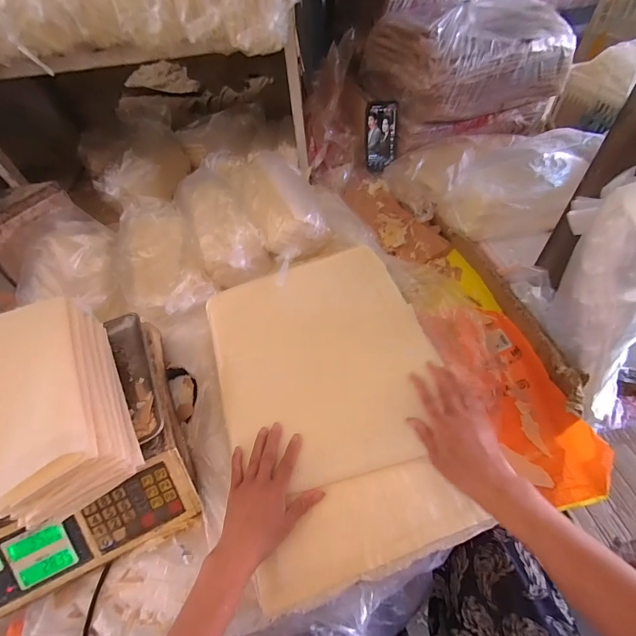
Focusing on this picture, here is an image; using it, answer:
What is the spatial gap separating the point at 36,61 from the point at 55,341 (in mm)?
528

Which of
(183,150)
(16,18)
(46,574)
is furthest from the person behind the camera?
(183,150)

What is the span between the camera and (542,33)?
0.759 m

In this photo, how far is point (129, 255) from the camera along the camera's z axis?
699mm

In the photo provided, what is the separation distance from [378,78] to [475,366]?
2.477ft

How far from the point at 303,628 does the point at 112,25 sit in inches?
38.60

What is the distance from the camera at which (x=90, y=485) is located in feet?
1.204

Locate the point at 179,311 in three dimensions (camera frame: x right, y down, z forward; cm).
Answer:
(-25.9, -1.3, 62.6)

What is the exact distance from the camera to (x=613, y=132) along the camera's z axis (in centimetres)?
37.0

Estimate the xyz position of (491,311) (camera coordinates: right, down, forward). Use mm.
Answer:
(331, -13, 638)

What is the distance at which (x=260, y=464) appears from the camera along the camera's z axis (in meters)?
0.444

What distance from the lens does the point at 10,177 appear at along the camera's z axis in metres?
0.831

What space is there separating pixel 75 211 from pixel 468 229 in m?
0.853

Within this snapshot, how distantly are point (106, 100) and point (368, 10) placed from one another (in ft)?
2.729

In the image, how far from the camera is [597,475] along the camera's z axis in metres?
0.446

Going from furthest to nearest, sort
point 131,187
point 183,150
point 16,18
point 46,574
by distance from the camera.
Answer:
point 183,150
point 131,187
point 16,18
point 46,574

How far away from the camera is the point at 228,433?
49.2 cm

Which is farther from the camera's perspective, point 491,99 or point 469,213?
point 491,99

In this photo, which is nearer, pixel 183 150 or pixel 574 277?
pixel 574 277

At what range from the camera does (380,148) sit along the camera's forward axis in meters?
0.860

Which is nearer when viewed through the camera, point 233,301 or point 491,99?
point 233,301

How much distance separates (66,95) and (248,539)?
4.498 ft

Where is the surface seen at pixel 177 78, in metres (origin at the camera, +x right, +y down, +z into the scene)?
(-0.591, -1.006, 1.406)
